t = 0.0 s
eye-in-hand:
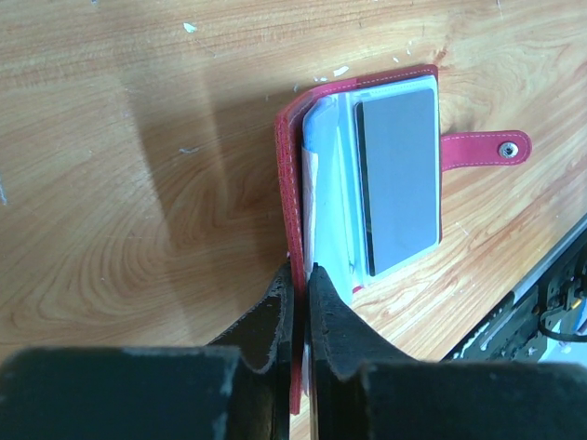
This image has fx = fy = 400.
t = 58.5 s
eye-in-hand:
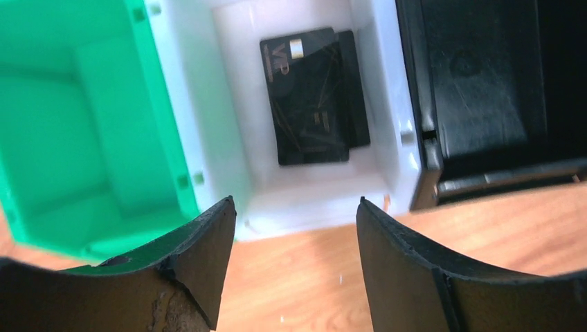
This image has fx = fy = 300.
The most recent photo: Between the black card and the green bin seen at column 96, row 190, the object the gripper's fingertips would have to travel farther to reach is the green bin.
